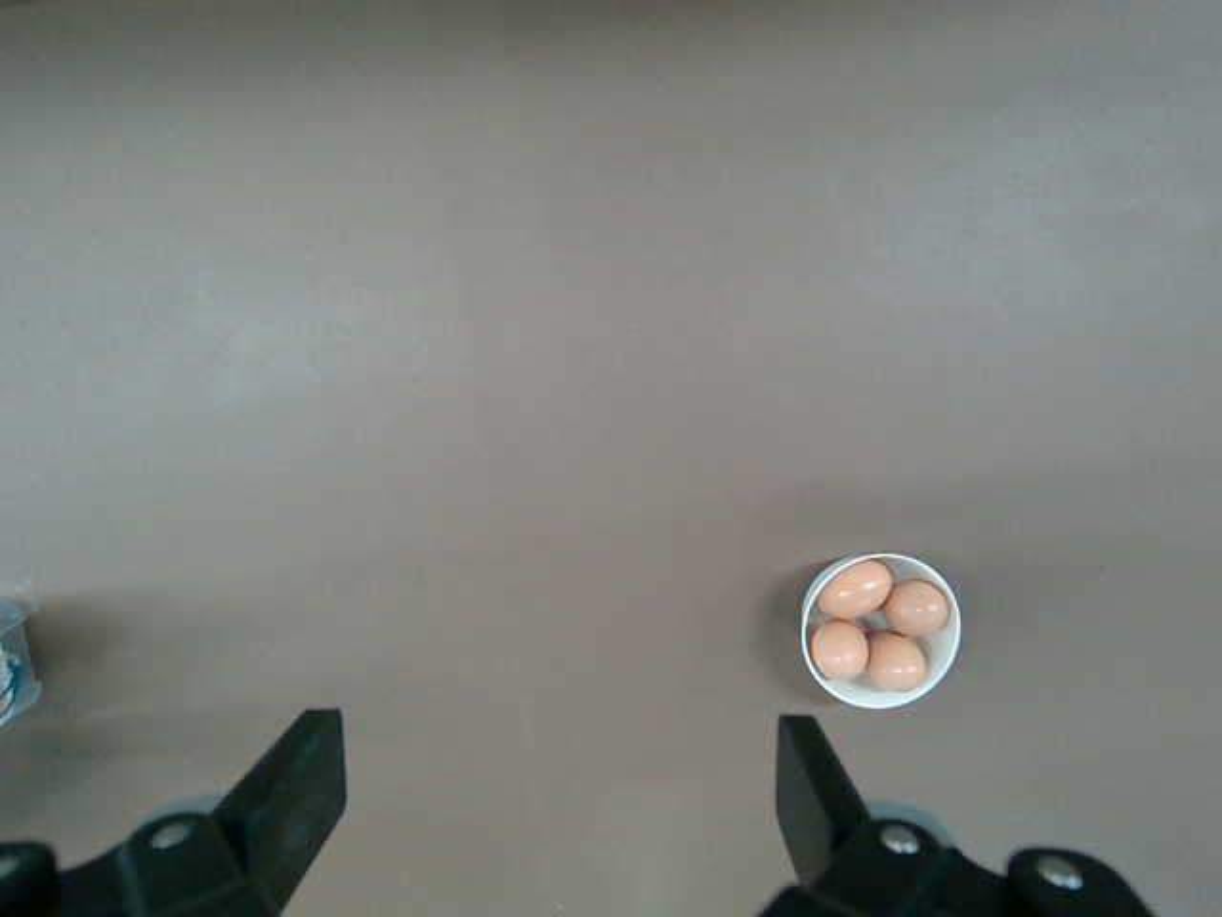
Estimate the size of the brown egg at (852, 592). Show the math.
Actual span: about 5.9 cm
Edge pixels: (819, 609), (891, 573)
Span in pixels = sqrt((891 - 819)^2 + (609 - 573)^2) = 80 px
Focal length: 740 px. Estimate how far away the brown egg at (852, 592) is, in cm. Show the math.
Distance from the camera = focal length * actual span / span in pixels = 740 * 5.9 / 80 = 54.6 cm
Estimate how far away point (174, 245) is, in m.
0.553
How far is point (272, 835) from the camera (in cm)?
11.8
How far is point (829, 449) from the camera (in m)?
0.569
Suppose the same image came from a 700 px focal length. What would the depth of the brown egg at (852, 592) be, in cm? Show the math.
Distance from the camera = focal length * actual span / span in pixels = 700 * 5.9 / 80 = 51.6 cm
